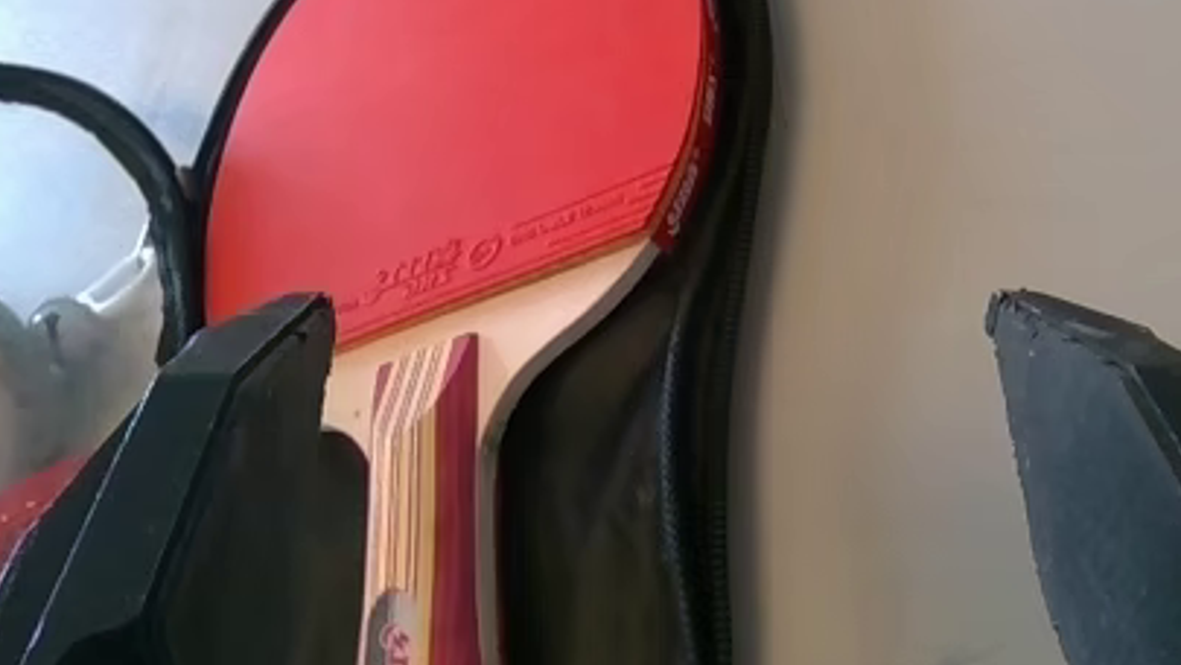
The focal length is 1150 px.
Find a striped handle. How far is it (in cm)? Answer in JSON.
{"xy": [421, 646], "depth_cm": 19.2}
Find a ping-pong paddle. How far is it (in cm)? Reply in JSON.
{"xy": [465, 144], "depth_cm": 25.9}
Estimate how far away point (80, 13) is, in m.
0.436
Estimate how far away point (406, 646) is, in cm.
19.3
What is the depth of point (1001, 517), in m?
0.168
